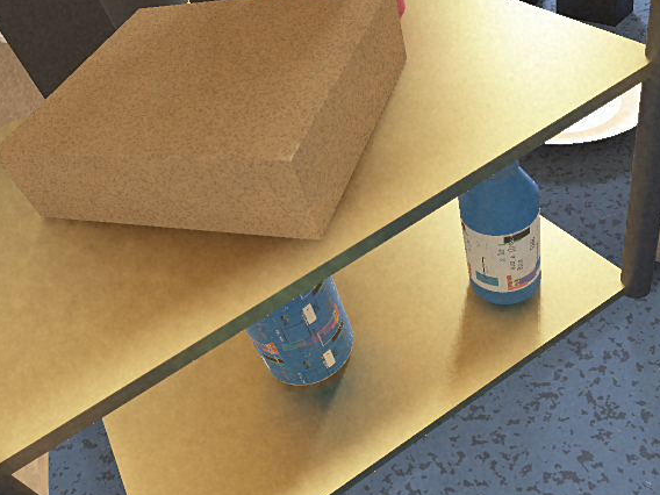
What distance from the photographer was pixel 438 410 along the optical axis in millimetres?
434

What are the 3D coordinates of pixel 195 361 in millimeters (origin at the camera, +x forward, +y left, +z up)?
(519, 112, -96)

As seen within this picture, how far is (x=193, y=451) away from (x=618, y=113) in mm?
495

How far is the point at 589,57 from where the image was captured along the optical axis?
353 mm

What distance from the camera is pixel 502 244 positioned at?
0.435 metres

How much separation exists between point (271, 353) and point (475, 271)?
0.165m

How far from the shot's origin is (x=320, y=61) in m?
0.322

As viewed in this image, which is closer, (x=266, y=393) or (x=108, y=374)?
(x=108, y=374)

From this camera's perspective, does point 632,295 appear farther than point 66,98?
Yes

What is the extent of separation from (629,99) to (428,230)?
0.250 metres

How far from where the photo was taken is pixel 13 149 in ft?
1.120

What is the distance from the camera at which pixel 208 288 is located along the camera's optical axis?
30.1 cm

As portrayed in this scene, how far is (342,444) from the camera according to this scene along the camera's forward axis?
43.5 cm

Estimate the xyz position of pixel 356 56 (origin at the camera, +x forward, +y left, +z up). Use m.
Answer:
(0.325, -0.014, 0.099)

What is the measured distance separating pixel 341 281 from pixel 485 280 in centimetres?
12.8

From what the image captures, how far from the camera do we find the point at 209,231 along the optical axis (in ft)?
1.085

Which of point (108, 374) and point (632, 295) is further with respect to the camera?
point (632, 295)
